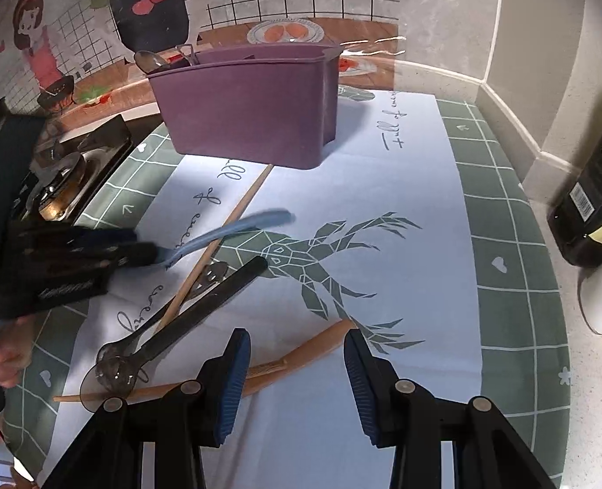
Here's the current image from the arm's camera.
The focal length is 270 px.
> What is the distance between pixel (x=164, y=51) and pixel (x=489, y=307), measured point to point in m? Leave out the unit.
0.580
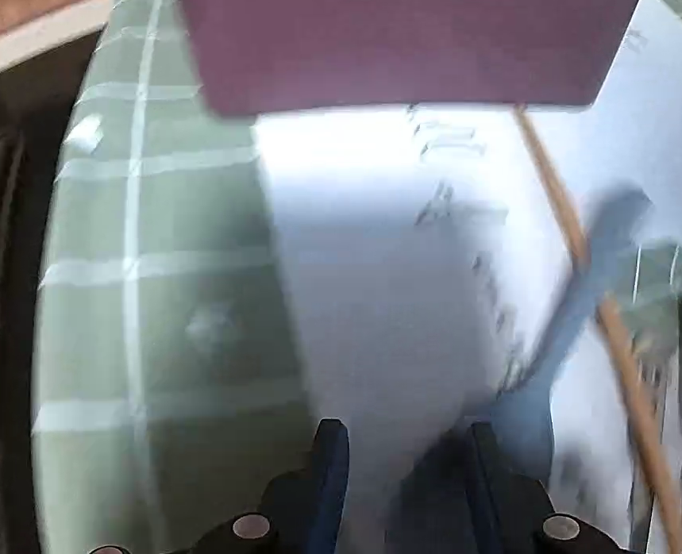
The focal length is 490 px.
> What is the distance between pixel (x=625, y=148) and pixel (x=585, y=313), measured point to point in m? Leave out the unit.
0.094
